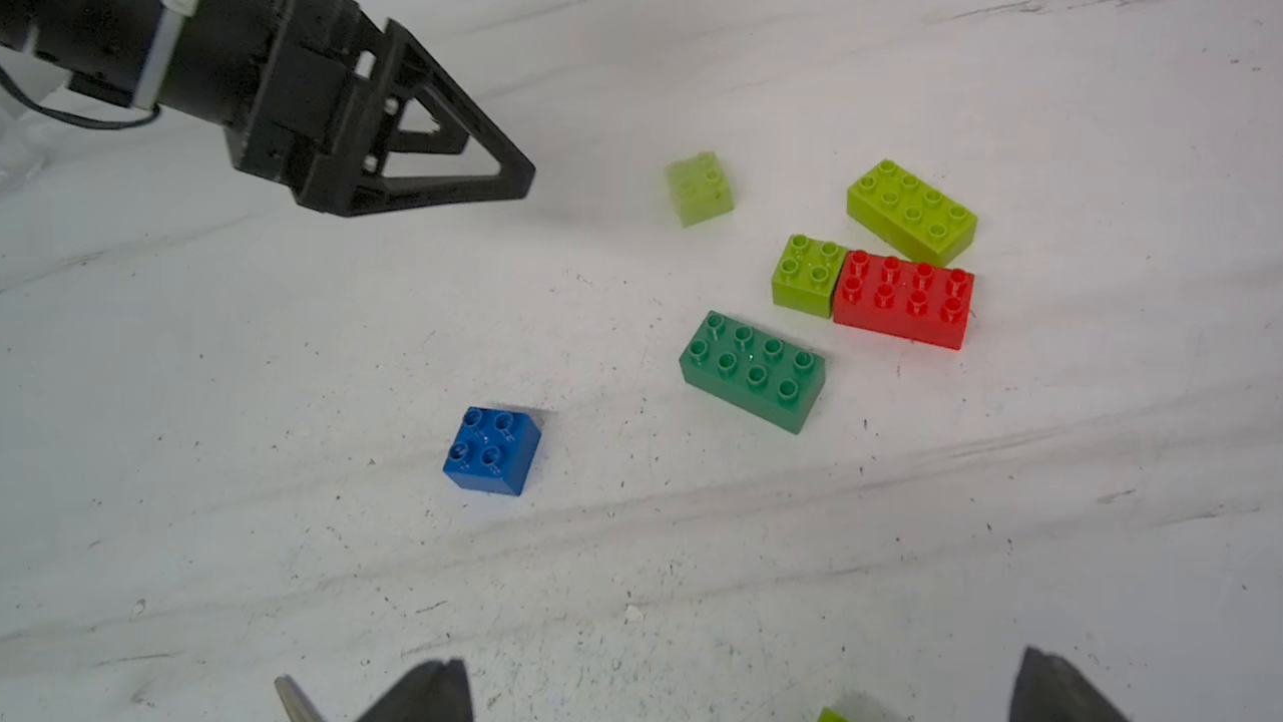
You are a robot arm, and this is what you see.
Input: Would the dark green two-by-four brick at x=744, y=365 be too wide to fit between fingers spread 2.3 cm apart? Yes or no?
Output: yes
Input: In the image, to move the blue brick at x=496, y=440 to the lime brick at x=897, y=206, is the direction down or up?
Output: up
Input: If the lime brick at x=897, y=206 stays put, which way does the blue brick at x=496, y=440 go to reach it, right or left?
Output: right
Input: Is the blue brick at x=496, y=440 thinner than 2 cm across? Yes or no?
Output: no
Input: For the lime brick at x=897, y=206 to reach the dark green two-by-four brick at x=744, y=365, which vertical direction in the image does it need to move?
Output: down
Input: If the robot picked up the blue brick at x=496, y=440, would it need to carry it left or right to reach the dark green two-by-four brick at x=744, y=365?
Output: right
